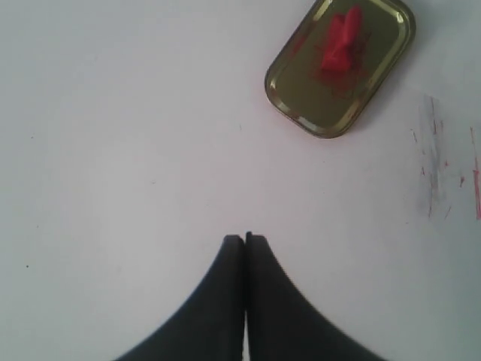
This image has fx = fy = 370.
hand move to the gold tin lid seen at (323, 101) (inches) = right: 2.7, then up: 0.4, then forward: 8.4
